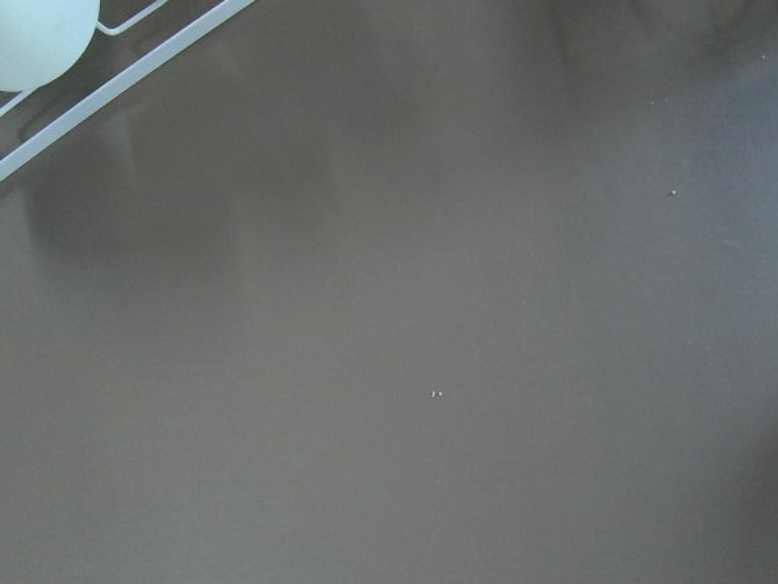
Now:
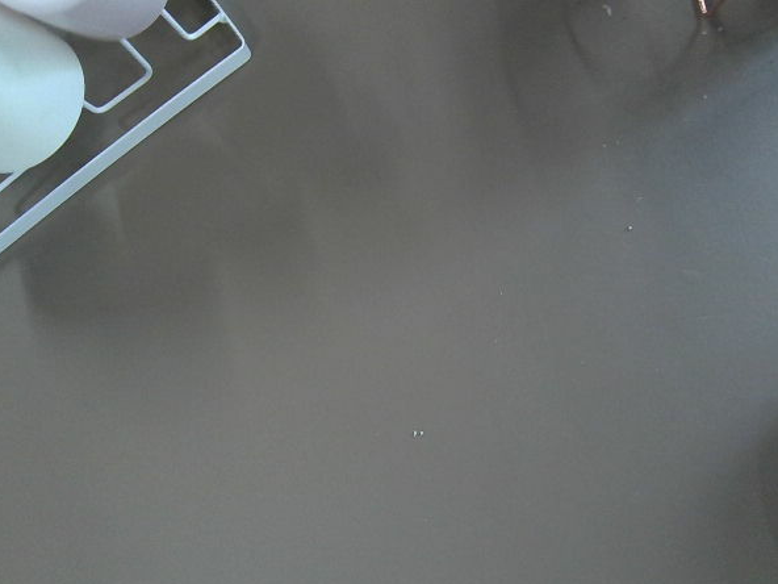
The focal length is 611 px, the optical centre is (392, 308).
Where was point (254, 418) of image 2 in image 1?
[266, 370]
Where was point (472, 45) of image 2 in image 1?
out of view
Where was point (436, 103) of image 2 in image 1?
[476, 45]
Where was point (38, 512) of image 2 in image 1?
[38, 454]
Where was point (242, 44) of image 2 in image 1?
out of view
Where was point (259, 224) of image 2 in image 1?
[279, 165]
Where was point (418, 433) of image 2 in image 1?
[436, 395]
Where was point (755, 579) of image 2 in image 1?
[770, 561]
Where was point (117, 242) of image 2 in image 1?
[127, 176]
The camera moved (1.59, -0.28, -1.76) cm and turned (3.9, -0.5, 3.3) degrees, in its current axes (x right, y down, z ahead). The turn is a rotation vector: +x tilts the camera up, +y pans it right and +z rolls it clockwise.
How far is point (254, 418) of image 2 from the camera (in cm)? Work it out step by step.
Same point in image 1: (266, 370)
Lens distortion: small
Without the rotation = (266, 370) rotated by (-3.9, 0.5, -3.3) degrees = (275, 419)
Disparity in x = 275 - 254 = 21 px
Pixels from centre = 275 - 392 = -117 px
Depth = (focal length * move right - pixels from centre * move ahead) / disparity = (611 * 1.59 - (-117) * (-1.76)) / 21 = (971.49 - 205.92) / 21 = 765.57 / 21 = 36.5 cm
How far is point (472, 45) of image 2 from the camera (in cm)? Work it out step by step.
Same point in image 1: out of view, so can't triangulate
Depth by eye ~ 38.2 cm
